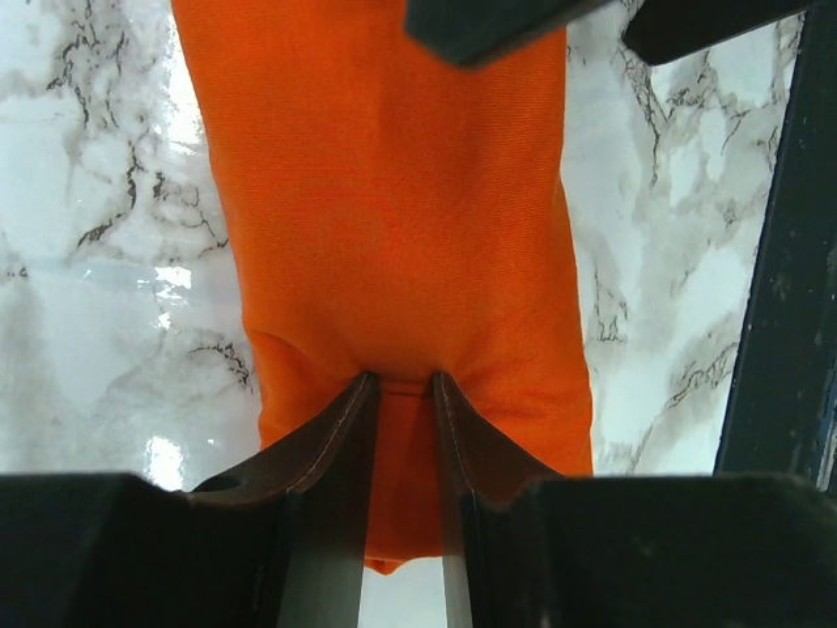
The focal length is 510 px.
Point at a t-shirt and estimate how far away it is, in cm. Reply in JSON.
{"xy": [392, 196], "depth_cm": 11.5}
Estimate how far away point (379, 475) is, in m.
0.142
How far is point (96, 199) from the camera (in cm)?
13.6
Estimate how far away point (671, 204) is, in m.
0.197
